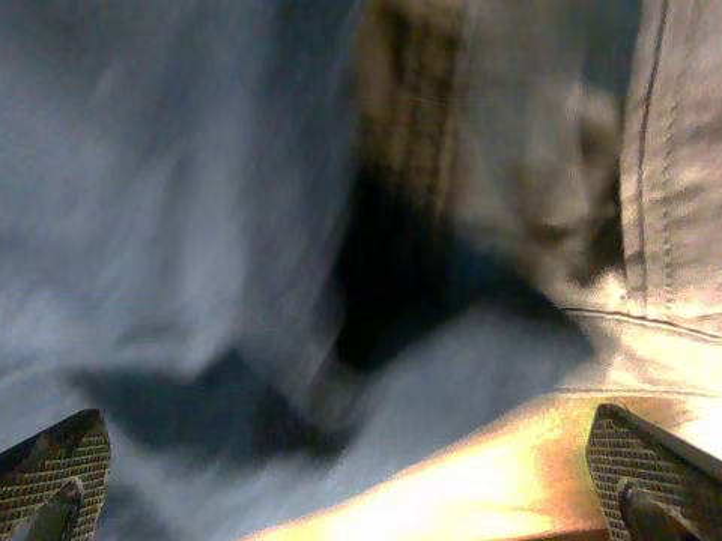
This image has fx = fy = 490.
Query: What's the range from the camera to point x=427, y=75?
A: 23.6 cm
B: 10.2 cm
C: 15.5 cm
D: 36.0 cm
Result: B: 10.2 cm
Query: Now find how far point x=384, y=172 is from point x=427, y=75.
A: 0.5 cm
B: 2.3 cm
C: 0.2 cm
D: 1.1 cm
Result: B: 2.3 cm
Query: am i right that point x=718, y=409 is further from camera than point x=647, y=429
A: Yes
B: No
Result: A: Yes
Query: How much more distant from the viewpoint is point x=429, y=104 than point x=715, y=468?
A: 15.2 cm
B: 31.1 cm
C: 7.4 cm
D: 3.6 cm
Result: D: 3.6 cm
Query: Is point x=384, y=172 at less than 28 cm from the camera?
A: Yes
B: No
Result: A: Yes
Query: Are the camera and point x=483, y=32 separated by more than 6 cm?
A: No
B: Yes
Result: B: Yes
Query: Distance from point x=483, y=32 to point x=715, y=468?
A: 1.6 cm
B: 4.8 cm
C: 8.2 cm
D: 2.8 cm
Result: C: 8.2 cm
